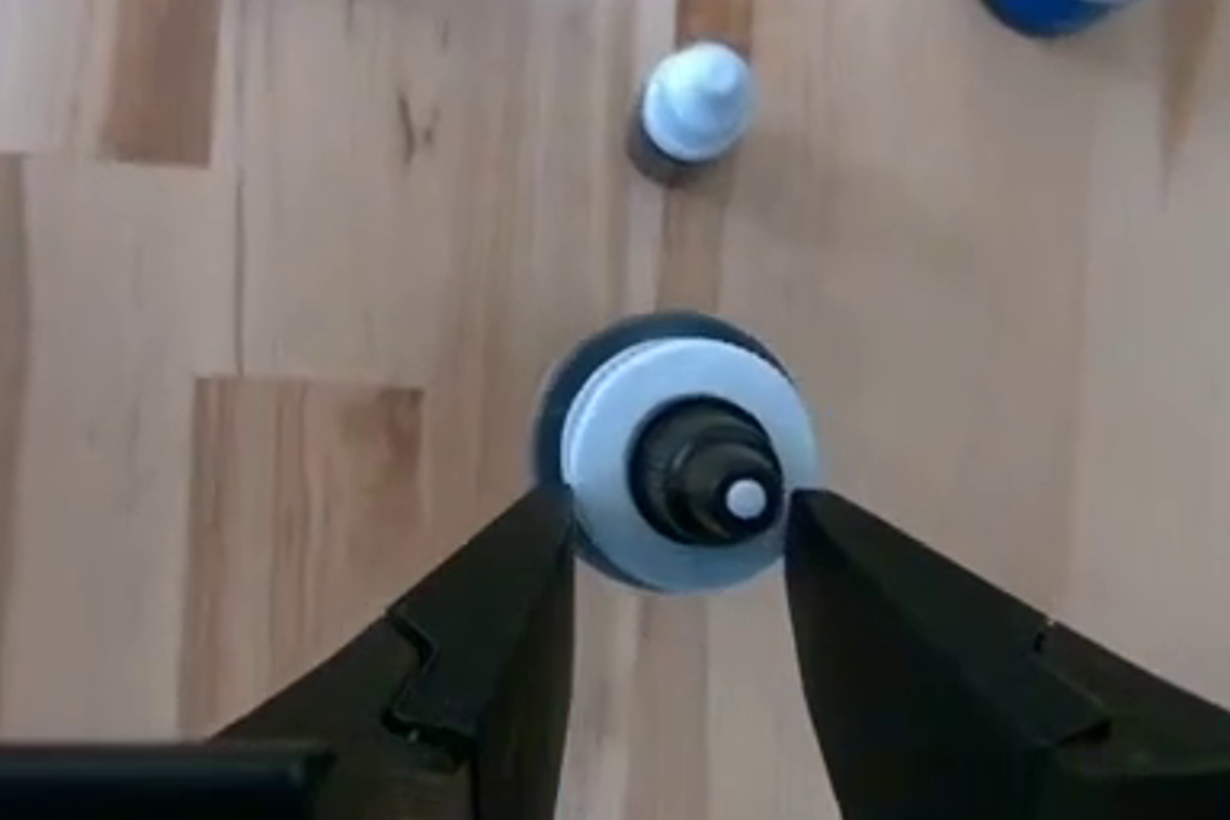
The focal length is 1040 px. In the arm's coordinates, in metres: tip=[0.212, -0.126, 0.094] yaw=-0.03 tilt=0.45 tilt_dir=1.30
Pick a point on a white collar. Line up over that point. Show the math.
White collar: at (600, 456)
Where the gripper would land: (698, 543)
Error right in the image ≈ -0.010 m
Error up in the image ≈ 0.010 m
Image right, in the arm's axes = (cos(yaw), sin(yaw)) = (cos(-0.03), sin(-0.03)) = (1.000, -0.030)
Image up, in the arm's axes = (-sin(yaw), cos(yaw)) = (0.030, 1.000)
Move = error right × image right + error up × image up = -0.010 × (1.000, -0.030) + 0.010 × (0.030, 1.000) = (-0.010, 0.010) m
Goal = tip + move = (0.212, -0.126) + (-0.010, 0.010) = (0.202, -0.116) m
Distance to move = √((-0.010)² + 0.010²) = 0.014 m
Already lined up (within 0.02 m)? 0.014 < 0.02, so yes
